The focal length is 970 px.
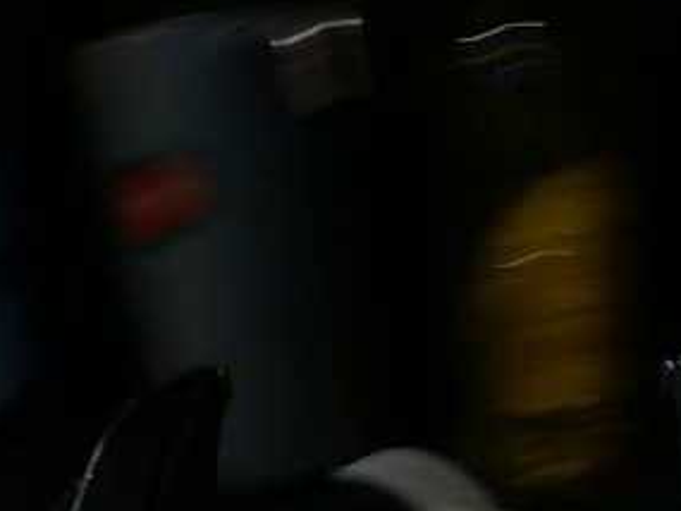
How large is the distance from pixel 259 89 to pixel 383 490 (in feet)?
0.70

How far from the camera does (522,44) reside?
0.47 metres

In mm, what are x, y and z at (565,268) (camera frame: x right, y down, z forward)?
(114, 7, 484)

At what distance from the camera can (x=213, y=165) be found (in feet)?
1.50

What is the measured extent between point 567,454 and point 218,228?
21.0cm

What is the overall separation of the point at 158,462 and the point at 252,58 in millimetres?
397

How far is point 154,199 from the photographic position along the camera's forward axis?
0.46m

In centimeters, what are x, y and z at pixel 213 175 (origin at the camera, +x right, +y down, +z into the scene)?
(-5.9, -3.8, 45.8)

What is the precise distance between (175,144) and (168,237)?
4.5 cm

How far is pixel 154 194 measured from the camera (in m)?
0.46

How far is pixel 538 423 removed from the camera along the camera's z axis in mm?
496

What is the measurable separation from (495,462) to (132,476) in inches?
17.30

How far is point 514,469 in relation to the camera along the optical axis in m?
0.49

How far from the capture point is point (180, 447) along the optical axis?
3.45 inches

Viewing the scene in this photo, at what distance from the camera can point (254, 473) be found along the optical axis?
1.618 ft

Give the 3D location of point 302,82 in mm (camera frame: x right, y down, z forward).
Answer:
(-19, -89, 500)

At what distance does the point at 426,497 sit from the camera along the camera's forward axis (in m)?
0.49
